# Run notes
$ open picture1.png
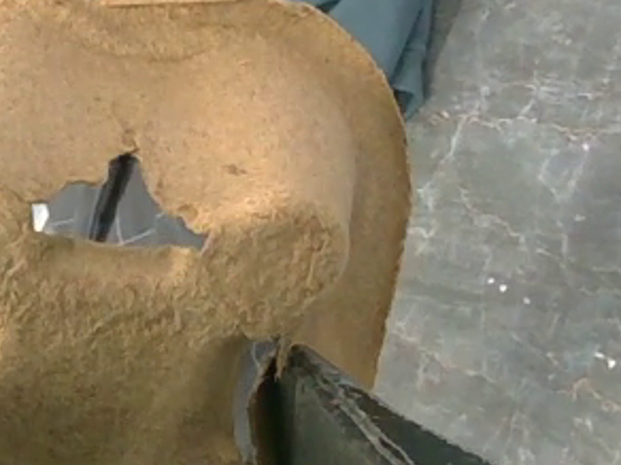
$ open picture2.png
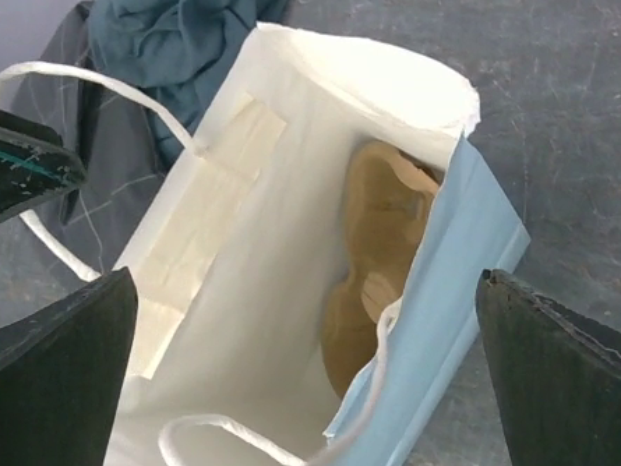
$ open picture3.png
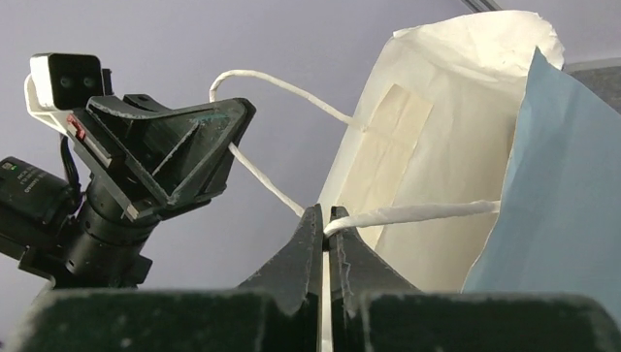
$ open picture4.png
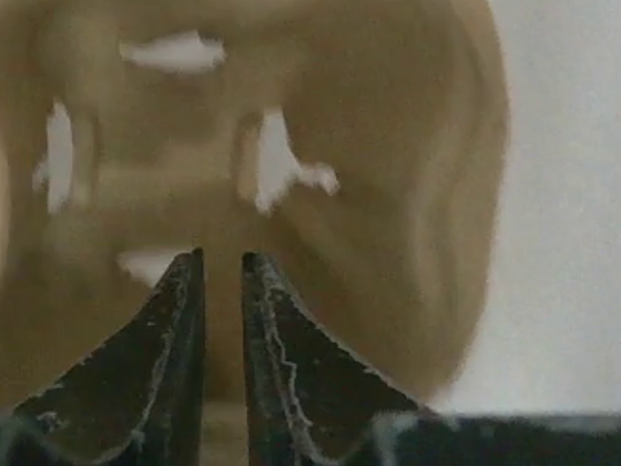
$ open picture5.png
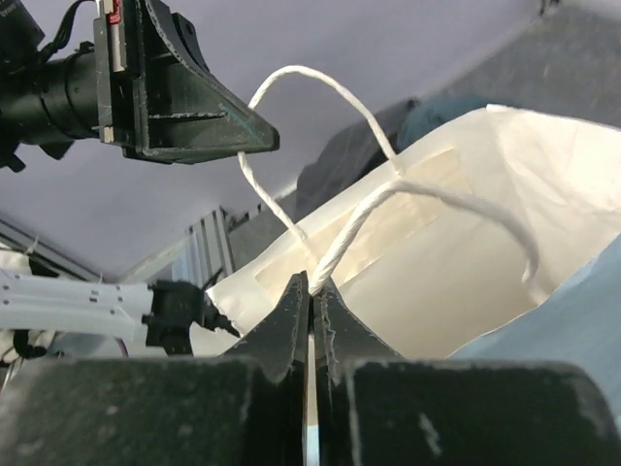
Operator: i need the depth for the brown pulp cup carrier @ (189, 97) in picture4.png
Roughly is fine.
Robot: ~17 cm.
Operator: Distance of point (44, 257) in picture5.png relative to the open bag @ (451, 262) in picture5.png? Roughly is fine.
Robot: ~79 cm.
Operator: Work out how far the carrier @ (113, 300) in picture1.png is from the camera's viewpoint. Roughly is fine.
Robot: ~12 cm.
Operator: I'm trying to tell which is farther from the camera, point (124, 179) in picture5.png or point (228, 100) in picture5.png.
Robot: Point (124, 179) in picture5.png.
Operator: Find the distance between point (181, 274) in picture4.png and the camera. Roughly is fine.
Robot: ~13 cm.
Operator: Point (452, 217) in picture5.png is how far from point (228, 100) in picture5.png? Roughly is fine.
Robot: ~15 cm.
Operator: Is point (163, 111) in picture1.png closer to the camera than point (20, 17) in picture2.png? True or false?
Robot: True.
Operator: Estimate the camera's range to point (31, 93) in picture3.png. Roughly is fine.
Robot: ~32 cm.
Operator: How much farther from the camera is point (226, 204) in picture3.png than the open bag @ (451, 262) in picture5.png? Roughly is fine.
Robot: 51 cm.
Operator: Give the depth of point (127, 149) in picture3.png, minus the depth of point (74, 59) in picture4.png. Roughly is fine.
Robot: 13 cm.
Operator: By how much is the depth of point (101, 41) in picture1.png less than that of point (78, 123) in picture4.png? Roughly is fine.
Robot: 3 cm.
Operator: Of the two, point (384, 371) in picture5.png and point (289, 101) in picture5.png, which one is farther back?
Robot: Point (289, 101) in picture5.png.
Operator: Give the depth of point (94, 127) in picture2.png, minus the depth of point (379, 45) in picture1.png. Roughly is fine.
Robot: 8 cm.
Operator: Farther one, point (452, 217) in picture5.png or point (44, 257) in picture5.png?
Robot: Point (44, 257) in picture5.png.
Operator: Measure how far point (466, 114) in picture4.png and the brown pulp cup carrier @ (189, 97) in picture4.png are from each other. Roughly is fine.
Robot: ~6 cm.
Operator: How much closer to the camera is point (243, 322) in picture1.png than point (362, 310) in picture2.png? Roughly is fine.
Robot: 30 cm.
